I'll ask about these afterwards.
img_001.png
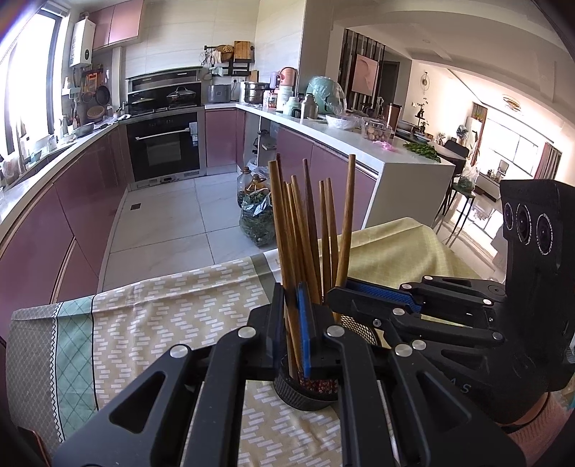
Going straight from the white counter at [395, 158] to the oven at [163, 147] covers 2.09 m.
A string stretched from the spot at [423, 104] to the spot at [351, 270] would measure 5.00 m.
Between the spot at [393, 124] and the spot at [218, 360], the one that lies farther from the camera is the spot at [393, 124].
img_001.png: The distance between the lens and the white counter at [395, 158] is 0.68 m.
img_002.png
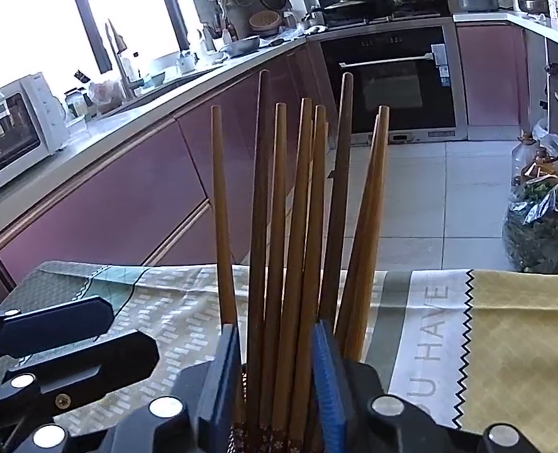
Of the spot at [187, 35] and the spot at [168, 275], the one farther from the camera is the spot at [187, 35].
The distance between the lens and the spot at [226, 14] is 2.26 m.
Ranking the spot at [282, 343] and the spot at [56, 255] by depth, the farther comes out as the spot at [56, 255].
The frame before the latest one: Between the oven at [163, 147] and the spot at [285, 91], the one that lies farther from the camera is the oven at [163, 147].
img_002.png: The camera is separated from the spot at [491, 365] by 0.22 m.
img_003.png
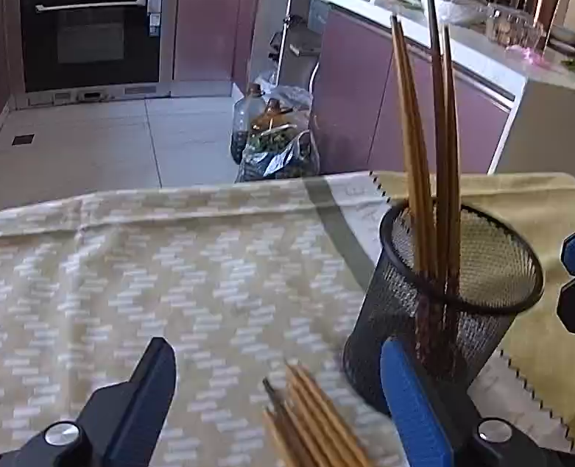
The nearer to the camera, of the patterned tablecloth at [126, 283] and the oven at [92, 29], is the patterned tablecloth.
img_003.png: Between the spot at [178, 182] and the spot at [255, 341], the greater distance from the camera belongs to the spot at [178, 182].
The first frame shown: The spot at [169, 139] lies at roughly 1.83 m from the camera.
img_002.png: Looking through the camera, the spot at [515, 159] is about 1.42 m away.
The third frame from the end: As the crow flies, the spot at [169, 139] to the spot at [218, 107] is 0.57 m.
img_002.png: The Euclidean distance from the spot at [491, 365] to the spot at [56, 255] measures 0.86 m.
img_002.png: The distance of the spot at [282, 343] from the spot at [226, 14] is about 2.58 m.
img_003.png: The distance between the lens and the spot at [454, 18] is 1.02 m.
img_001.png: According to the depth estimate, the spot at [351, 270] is 0.35 m from the camera.
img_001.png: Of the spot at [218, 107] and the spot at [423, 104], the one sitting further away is the spot at [423, 104].
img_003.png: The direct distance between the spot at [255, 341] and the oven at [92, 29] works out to 2.26 m.
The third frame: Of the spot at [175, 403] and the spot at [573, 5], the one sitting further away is the spot at [573, 5].
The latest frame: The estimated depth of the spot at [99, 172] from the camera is 1.71 m.
